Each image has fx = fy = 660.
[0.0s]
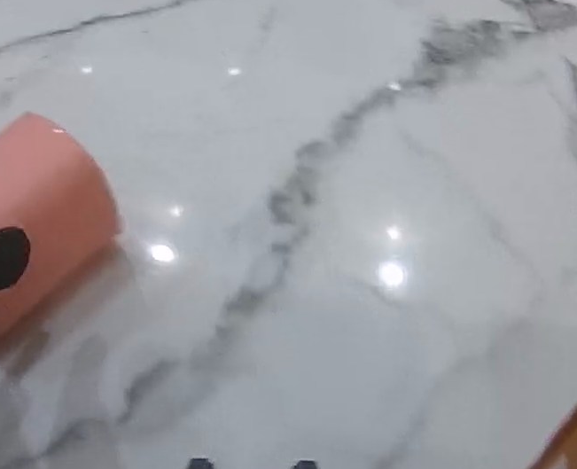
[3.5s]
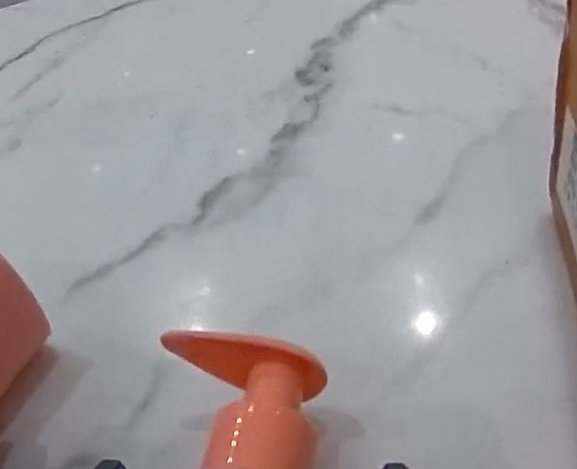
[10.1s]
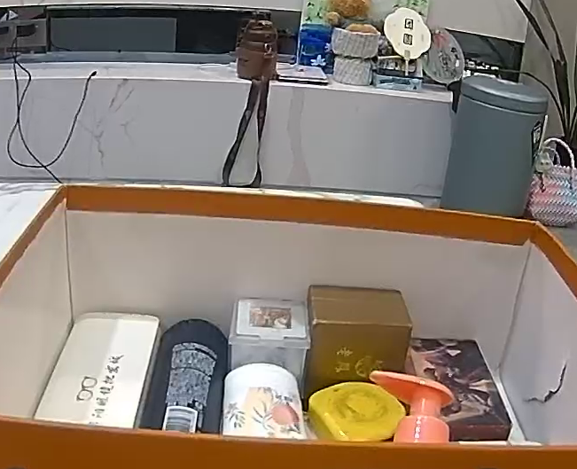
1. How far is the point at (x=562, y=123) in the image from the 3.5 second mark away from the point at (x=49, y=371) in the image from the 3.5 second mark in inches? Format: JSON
{"estimate_in": 7.4}
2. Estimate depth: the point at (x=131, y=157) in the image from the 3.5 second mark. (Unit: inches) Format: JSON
{"estimate_in": 11.7}
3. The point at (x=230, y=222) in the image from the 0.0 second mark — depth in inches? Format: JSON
{"estimate_in": 10.6}
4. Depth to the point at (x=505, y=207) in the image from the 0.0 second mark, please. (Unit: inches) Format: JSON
{"estimate_in": 10.8}
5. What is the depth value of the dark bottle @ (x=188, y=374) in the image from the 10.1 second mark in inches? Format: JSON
{"estimate_in": 14.1}
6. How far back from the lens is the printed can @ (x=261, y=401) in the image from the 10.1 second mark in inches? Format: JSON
{"estimate_in": 13.9}
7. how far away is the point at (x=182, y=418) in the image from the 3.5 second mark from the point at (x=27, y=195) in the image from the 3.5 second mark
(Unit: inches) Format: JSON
{"estimate_in": 6.0}
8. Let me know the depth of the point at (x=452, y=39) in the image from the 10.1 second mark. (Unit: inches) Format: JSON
{"estimate_in": 80.6}
